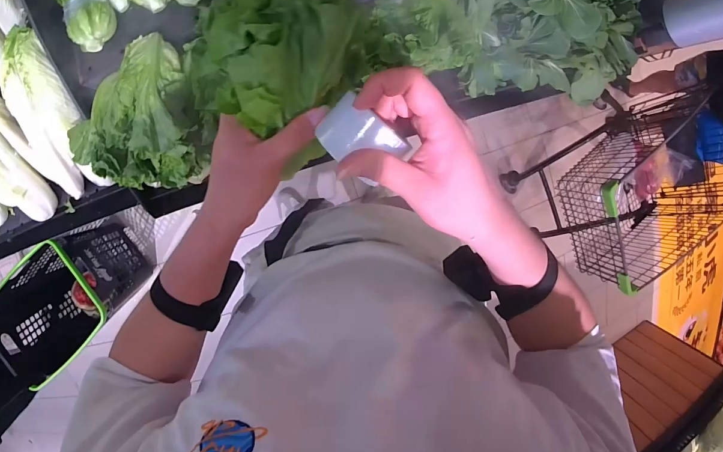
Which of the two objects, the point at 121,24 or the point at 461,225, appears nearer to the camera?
the point at 461,225

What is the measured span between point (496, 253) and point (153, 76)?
0.471 metres

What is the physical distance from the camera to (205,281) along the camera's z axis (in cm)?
31.5

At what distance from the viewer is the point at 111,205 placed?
2.272 ft

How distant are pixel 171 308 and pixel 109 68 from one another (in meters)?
0.436

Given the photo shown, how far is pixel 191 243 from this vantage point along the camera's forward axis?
0.296 meters

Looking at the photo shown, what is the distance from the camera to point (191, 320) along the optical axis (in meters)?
0.328

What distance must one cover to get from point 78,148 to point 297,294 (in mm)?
463

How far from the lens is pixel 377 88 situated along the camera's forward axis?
0.748 feet

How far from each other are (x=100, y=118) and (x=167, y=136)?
0.542 ft

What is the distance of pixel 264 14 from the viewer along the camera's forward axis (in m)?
0.233

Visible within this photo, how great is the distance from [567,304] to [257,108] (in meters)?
0.332

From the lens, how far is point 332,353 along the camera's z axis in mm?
289

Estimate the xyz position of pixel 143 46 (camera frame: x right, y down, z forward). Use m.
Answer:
(-0.316, -0.262, 0.428)

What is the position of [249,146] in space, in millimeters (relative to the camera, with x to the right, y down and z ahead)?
(-95, -68, 301)

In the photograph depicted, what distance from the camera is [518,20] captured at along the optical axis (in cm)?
59.3

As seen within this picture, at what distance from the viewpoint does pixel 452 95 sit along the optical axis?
682mm

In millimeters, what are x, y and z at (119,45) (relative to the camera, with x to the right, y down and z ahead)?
(-388, -291, 454)

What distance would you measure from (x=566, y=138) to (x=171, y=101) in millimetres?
1701
